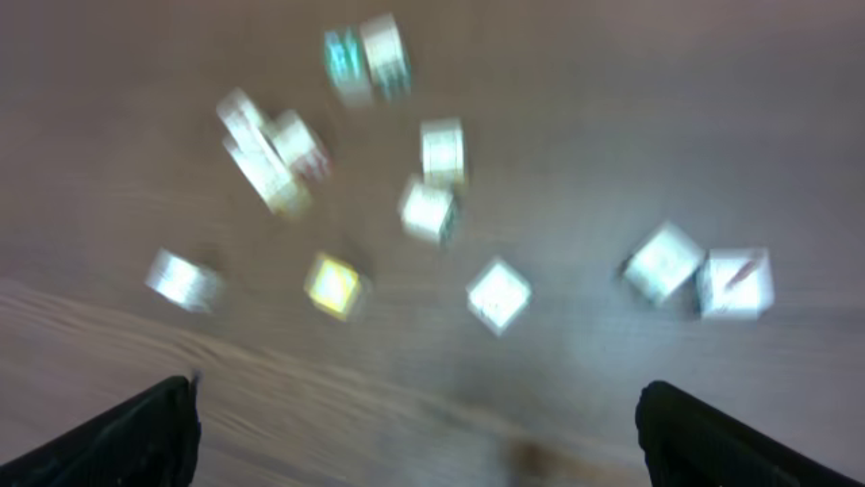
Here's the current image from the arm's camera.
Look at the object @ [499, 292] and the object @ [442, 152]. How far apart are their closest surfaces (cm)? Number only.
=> 6.3
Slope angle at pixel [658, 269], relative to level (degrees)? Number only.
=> 2
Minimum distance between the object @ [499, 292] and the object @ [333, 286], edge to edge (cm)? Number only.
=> 7.9
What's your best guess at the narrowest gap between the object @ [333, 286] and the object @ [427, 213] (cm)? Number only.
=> 4.8
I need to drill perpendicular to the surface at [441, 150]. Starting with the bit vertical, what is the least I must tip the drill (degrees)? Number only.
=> 2
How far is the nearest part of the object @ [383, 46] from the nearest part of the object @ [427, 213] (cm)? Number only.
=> 8.4
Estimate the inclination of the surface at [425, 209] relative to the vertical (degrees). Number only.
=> 86
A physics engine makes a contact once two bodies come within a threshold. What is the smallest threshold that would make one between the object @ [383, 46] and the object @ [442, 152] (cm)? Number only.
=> 4.4
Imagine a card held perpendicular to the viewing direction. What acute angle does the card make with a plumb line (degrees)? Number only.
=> 71
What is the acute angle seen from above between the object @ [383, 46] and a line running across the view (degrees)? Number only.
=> 71
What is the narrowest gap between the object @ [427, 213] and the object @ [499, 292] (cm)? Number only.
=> 3.9
